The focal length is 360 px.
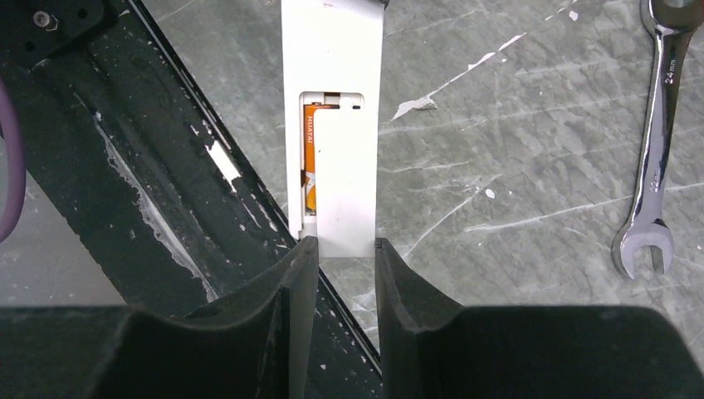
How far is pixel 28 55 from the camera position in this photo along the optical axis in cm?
23.6

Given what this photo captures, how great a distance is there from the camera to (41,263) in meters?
0.25

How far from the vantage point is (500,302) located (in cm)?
27.1

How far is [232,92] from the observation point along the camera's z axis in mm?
252

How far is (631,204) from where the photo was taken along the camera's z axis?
0.27m

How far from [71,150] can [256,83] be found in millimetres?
133

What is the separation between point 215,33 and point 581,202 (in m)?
0.29

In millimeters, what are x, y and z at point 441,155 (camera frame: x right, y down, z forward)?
(60, -31, 262)

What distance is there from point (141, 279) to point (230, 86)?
14.9 centimetres

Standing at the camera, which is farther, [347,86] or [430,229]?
[430,229]

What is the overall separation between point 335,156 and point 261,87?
0.468ft

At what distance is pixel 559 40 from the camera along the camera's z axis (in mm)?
261

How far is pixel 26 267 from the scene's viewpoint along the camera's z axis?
248 mm

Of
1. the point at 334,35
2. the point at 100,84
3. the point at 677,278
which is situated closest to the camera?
the point at 334,35

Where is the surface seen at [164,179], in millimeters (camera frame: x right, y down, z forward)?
(-136, -12, 251)

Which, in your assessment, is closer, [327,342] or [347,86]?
[347,86]

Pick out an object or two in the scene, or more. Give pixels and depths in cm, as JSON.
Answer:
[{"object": "white battery cover", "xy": [344, 178], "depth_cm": 14.1}, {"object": "orange battery", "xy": [310, 159], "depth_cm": 14.1}, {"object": "white remote control", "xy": [332, 67], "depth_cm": 12.8}]

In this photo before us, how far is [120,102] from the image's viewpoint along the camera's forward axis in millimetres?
246
